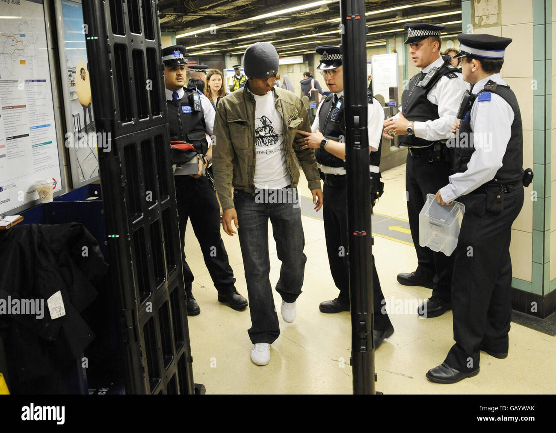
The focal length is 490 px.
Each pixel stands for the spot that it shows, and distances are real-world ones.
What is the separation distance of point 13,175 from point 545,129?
9.98ft

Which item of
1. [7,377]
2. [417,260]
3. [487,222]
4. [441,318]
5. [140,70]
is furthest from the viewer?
[417,260]

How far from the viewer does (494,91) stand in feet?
7.92

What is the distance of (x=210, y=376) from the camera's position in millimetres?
2705

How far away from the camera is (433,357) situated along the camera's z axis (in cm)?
281

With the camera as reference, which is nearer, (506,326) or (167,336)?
(167,336)

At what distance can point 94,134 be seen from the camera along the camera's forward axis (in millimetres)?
3201

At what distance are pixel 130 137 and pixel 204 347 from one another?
1793 mm

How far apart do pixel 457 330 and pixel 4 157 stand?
8.09 ft

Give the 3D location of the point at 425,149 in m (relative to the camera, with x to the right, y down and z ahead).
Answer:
(0.99, -0.45, 3.26)

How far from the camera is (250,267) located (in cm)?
279

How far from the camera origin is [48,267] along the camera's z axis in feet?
6.33

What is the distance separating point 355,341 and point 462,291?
1.30 m

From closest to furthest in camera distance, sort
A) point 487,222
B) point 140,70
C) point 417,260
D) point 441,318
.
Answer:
point 140,70, point 487,222, point 441,318, point 417,260

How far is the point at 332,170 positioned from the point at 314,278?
4.29 ft

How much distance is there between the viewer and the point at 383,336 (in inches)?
117

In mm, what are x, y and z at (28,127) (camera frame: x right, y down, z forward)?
(-1300, -464, 2541)

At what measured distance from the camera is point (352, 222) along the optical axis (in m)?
1.46

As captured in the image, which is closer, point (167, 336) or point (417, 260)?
point (167, 336)

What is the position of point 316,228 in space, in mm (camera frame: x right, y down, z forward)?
(431, 135, 5480)

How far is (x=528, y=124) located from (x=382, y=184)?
99 centimetres

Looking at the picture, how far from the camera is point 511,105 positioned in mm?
2410
